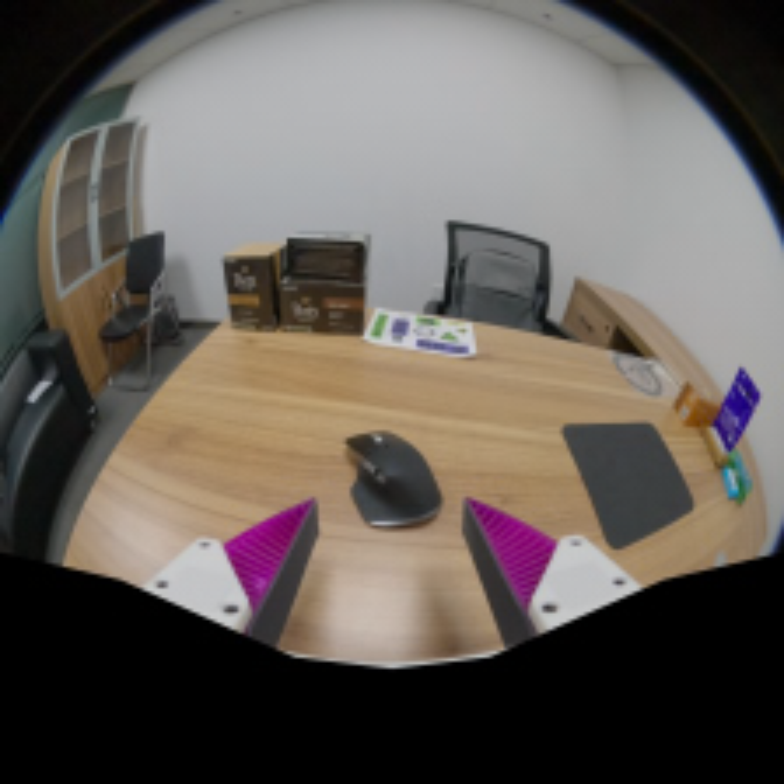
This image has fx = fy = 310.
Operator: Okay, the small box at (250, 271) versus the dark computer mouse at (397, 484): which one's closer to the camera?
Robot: The closer one is the dark computer mouse.
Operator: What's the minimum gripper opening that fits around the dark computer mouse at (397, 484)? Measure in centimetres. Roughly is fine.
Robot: Probably around 8cm.
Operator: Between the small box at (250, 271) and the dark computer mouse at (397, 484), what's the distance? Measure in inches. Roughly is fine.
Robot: Estimated: 16in.
